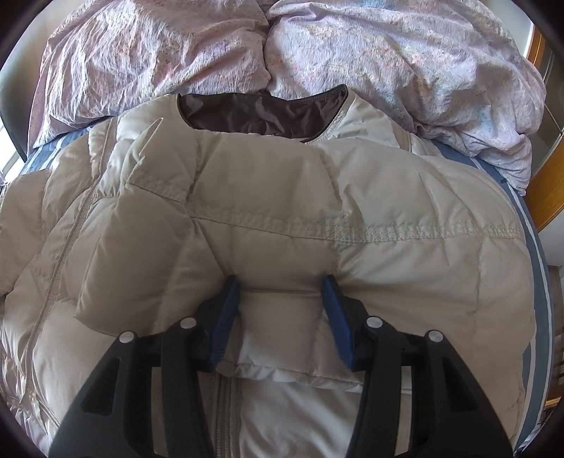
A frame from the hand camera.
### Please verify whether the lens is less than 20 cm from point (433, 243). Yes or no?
Yes

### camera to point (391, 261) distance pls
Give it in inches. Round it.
~4 in

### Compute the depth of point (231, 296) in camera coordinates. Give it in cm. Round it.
~10 cm

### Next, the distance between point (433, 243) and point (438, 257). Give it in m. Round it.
~0.01 m

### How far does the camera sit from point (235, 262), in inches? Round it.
~4 in

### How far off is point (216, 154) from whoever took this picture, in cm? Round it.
~12 cm

